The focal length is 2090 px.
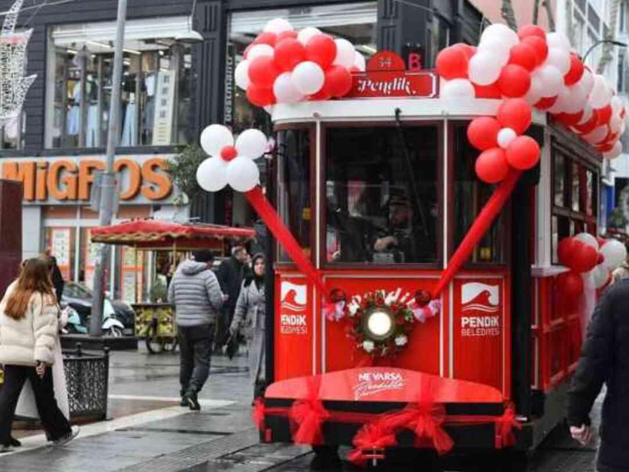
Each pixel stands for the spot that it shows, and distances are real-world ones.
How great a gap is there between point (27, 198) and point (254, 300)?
32.5 metres

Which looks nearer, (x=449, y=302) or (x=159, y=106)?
(x=449, y=302)

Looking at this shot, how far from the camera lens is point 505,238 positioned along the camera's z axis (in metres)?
15.6

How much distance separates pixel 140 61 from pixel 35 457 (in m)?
37.2

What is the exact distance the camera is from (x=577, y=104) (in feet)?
54.5

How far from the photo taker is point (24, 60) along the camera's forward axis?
49.5 meters

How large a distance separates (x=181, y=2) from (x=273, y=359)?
119 ft

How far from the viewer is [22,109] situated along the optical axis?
182 ft

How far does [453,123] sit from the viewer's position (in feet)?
50.6

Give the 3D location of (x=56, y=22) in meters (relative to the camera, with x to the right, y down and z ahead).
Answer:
(-6.79, -5.61, 55.01)

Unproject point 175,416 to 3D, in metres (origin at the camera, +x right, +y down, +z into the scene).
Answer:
(-1.44, 1.86, 21.63)

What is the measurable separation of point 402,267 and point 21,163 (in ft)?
135

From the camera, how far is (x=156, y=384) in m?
27.4

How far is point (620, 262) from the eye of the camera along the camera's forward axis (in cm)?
2167

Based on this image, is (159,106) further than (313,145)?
Yes

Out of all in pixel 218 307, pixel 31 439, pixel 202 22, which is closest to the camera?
pixel 31 439

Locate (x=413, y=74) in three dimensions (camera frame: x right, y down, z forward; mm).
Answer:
(736, -1198, 15526)

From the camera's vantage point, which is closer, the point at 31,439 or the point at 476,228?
the point at 476,228

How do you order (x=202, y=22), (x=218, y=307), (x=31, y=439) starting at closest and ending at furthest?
(x=31, y=439)
(x=218, y=307)
(x=202, y=22)

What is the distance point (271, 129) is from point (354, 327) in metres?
1.98

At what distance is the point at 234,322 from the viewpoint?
2404 centimetres

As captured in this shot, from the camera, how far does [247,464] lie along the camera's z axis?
17.0 m

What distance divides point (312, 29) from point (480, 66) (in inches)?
78.8
